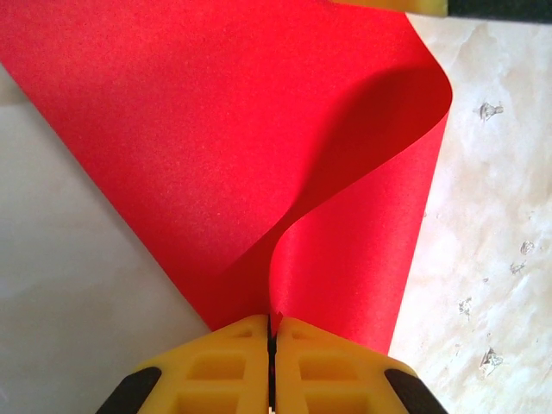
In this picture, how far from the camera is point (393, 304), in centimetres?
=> The depth is 11.6 cm.
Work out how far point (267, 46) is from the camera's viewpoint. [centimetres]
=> Somewhere near 8.4 cm.
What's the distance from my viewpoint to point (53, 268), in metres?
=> Maybe 0.070 m.
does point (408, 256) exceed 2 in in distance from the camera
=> Yep
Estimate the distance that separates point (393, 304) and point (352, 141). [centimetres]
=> I get 5.8 cm.
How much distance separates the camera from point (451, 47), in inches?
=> Somewhere near 4.4 in.
